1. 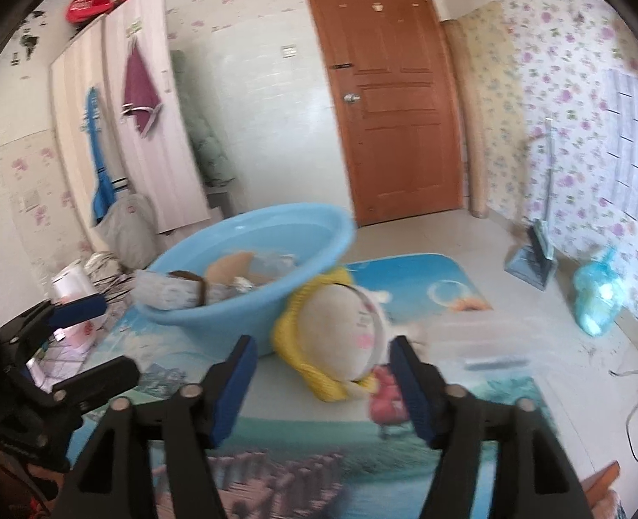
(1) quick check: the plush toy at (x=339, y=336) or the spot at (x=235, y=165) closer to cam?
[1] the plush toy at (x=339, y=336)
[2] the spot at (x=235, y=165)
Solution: 1
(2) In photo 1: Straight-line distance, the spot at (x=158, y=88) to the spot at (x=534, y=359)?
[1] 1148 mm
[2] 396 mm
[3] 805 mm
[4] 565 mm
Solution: 1
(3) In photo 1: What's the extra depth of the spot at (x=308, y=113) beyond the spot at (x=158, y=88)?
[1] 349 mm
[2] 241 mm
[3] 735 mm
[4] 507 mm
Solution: 3
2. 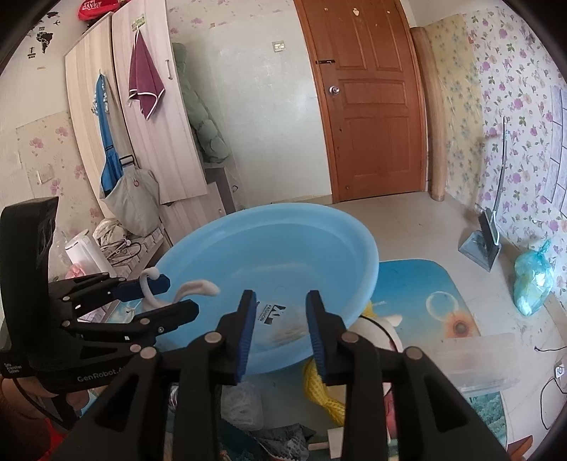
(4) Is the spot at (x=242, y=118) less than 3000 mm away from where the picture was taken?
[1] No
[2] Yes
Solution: 2
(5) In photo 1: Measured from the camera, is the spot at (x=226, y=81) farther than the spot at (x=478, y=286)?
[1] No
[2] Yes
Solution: 2
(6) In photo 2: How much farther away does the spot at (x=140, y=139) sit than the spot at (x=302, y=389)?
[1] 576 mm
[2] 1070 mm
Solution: 1
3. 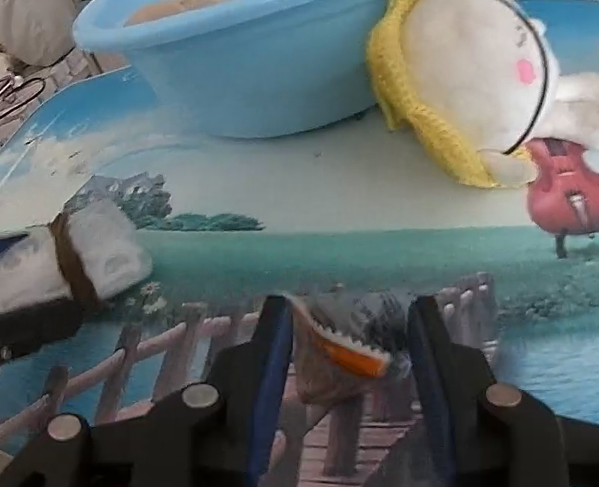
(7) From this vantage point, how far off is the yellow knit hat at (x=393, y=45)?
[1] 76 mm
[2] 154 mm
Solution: 2
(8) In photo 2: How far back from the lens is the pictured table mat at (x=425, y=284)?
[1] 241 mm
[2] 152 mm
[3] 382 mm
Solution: 1
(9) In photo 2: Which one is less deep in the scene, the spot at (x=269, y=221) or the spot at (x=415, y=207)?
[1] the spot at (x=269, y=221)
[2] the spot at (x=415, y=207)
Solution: 1
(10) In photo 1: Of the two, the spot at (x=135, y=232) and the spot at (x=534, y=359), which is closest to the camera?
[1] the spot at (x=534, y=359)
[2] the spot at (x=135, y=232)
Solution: 1
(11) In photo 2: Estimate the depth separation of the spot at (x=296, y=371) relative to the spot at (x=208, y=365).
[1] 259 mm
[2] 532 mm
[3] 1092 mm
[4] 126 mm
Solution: 4
